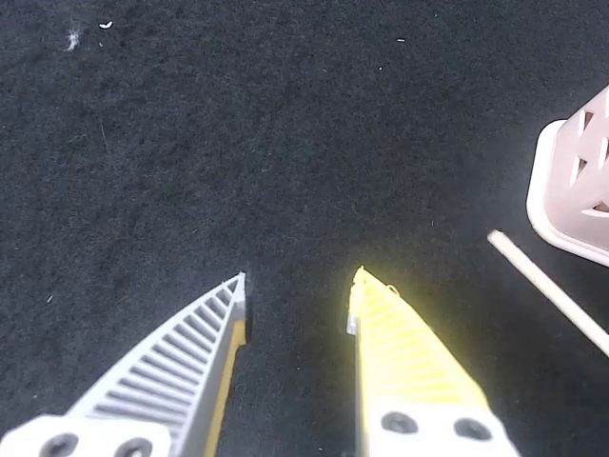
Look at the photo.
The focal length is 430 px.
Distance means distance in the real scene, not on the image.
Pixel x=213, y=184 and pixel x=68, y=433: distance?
Approximately 13.5 cm.
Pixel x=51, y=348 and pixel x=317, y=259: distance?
Approximately 11.0 cm.
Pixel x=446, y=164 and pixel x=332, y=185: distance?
Approximately 5.9 cm.
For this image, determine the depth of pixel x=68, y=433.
Approximately 7.1 cm.
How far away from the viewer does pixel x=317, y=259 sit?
Approximately 19.0 cm.
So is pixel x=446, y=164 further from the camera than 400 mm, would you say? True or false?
False.
